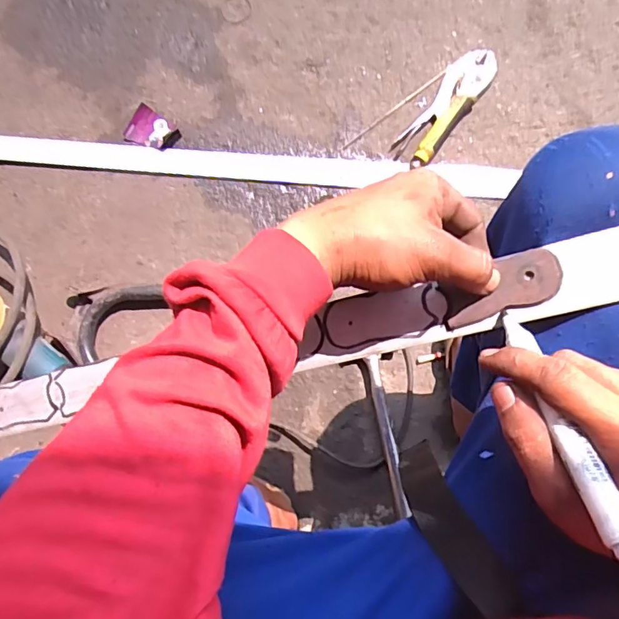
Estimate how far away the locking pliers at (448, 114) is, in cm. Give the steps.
Edge pixels: (494, 52), (410, 163)
Real span parallel to the image plane ≈ 20.3 cm
Apparent span = √((494 − 410)² + (163 − 52)²) = 139 px
Focal length ≈ 490 px
Depth = focal length × real span / apparent span = 490 × 20.3 / 139 = 71.6 cm
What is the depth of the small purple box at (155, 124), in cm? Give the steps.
Edge pixels: (133, 114), (175, 145)
Real span parallel to the image plane ≈ 7.8 cm
Apparent span = √((175 − 133)² + (145 − 114)²) = 52 px
Depth = focal length × real span / apparent span = 490 × 7.8 / 52 = 73.5 cm
